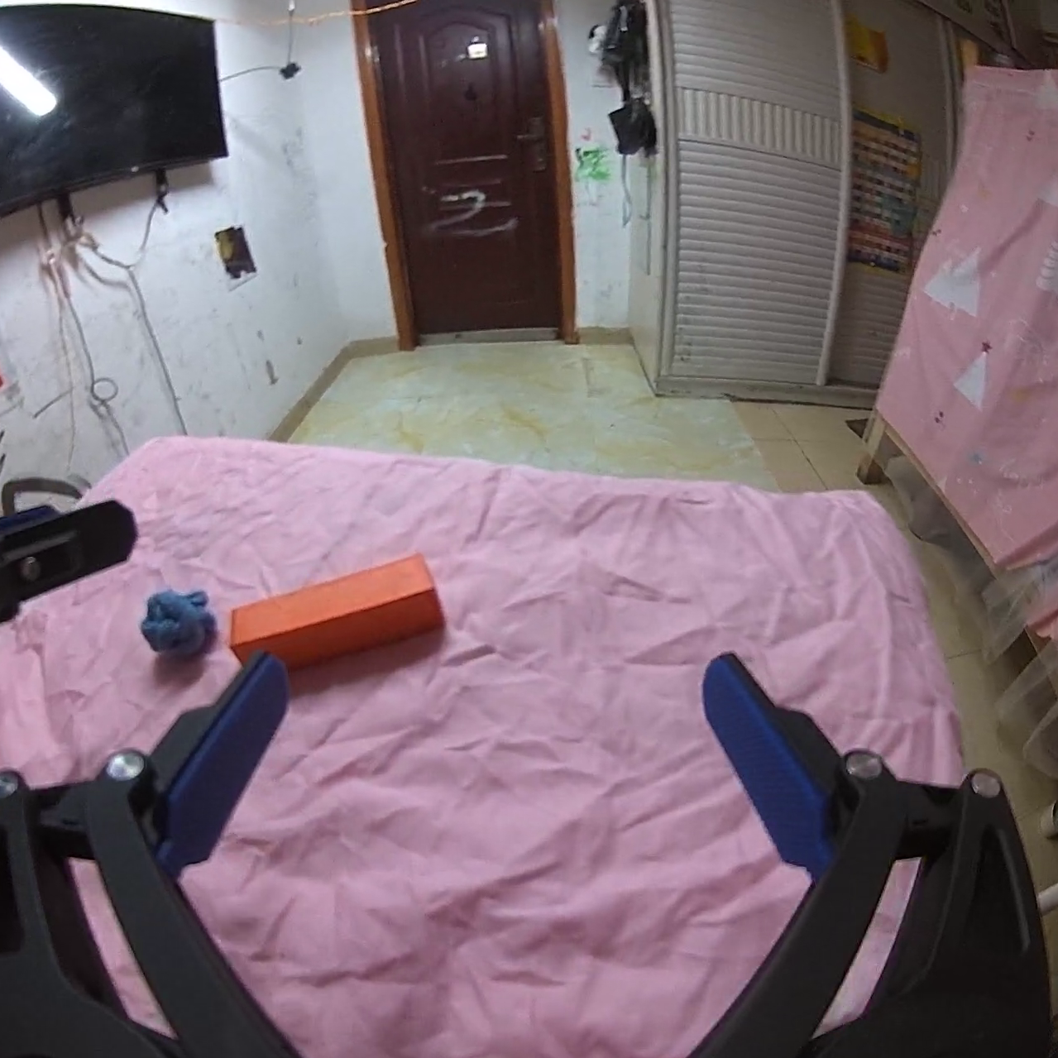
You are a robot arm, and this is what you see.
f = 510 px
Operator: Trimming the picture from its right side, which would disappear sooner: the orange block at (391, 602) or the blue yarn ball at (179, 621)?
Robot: The orange block
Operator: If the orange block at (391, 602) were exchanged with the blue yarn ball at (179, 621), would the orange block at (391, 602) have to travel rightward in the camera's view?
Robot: No
